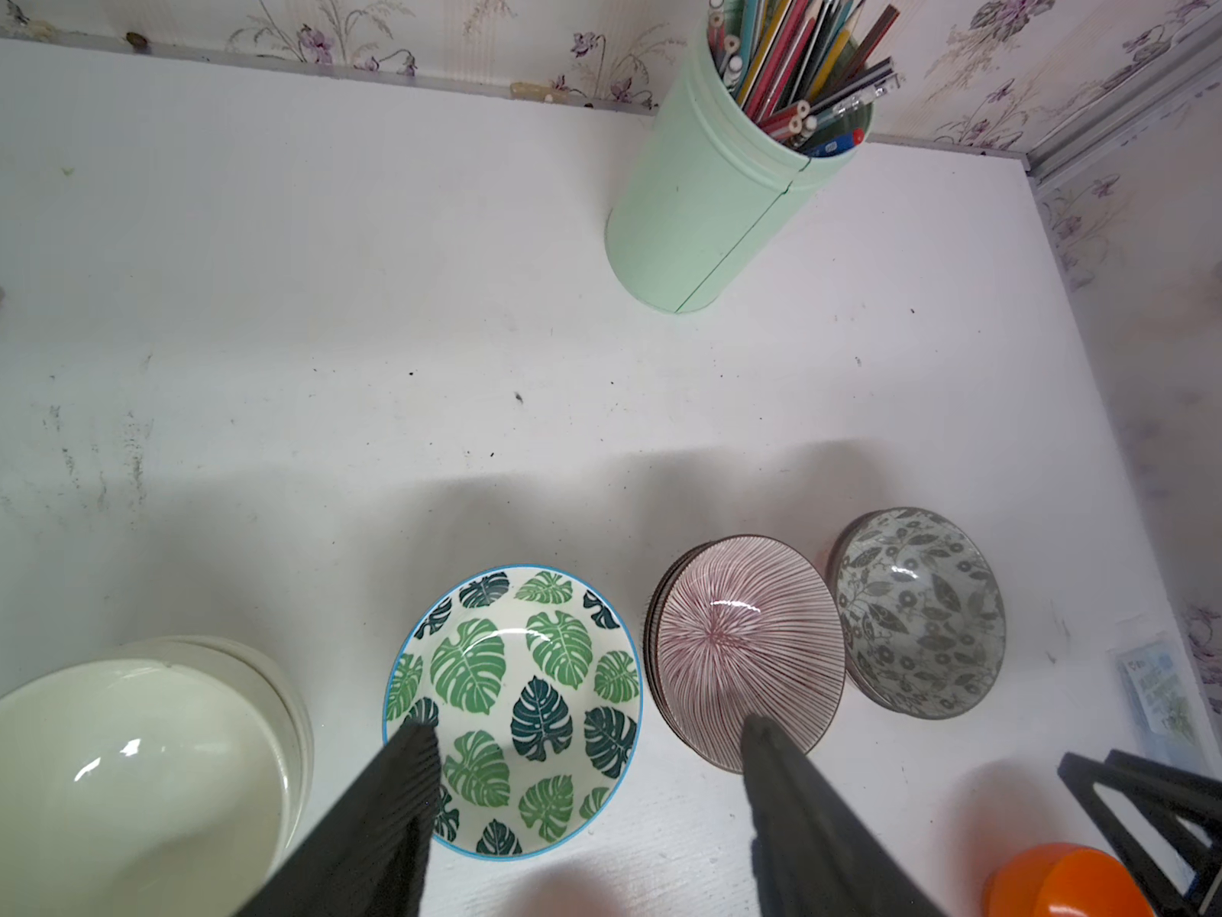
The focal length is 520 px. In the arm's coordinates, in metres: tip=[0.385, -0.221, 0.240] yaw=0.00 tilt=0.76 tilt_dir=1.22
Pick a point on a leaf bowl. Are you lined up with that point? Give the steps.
Leaf bowl: pixel (496, 659)
Where the gripper would land if lowered vertically: (478, 640)
Gap right in the image ~ 0.011 m
Gap up in the image ~ -0.011 m
Image right, in the arm's axes = (cos(yaw), sin(yaw)) = (cos(0.00), sin(0.00)) = (1.000, 0.000)
Image up, in the arm's axes = (-sin(yaw), cos(yaw)) = (0.000, 1.000)
Move = gap right * image right + gap up * image up = 0.011 * (1.000, 0.000) + (-0.011) * (0.000, 1.000) = (0.011, -0.011) m
New position = tip + move = (0.385, -0.221) + (0.011, -0.011) = (0.396, -0.232) m
Distance to move = sqrt(0.011**2 + (-0.011)**2) = 0.016 m
Lined up (within 0.02 m)? 0.016 < 0.02, so yes
